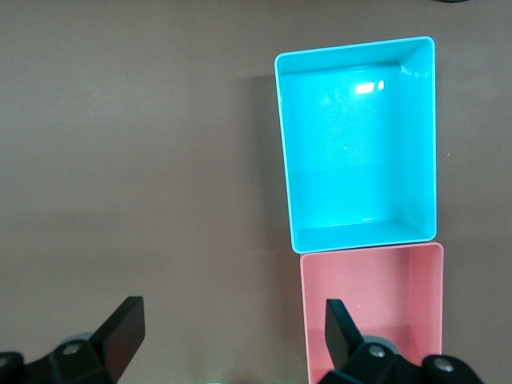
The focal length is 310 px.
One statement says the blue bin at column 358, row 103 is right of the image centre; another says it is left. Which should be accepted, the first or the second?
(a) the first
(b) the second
(a) the first
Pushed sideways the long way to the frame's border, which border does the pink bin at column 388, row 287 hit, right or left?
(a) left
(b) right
(a) left
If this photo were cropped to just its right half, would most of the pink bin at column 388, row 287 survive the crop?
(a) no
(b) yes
(b) yes
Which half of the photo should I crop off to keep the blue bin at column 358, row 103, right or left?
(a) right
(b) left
(b) left
